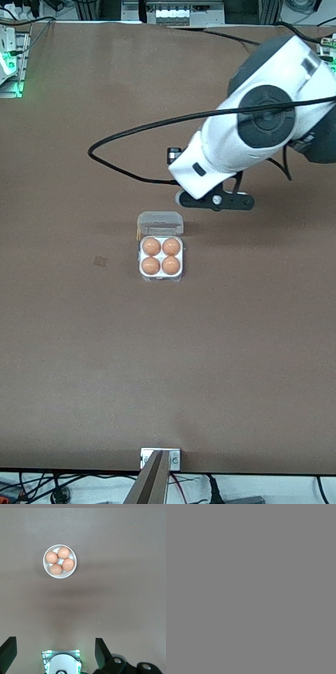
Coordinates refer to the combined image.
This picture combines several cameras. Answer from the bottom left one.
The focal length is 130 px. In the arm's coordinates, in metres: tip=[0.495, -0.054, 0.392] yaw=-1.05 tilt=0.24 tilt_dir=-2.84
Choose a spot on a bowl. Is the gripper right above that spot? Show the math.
Bowl: pixel (72, 554)
Where the gripper would land: (66, 575)
Gap right in the picture ≈ 0.021 m
Gap up in the picture ≈ 0.073 m
Picture right, in the arm's axes = (cos(yaw), sin(yaw)) = (cos(-1.05), sin(-1.05)) = (0.498, -0.867)
Picture up, in the arm's axes = (-sin(yaw), cos(yaw)) = (0.867, 0.498)
Move = gap right × picture right + gap up × picture up = 0.021 × (0.498, -0.867) + 0.073 × (0.867, 0.498) = (0.074, 0.018) m
Goal = tip + move = (0.495, -0.054) + (0.074, 0.018) = (0.569, -0.036) m
Distance to move = √(0.074² + 0.018²) = 0.076 m
Lined up (within 0.02 m)? 0.076 ≥ 0.02, so no
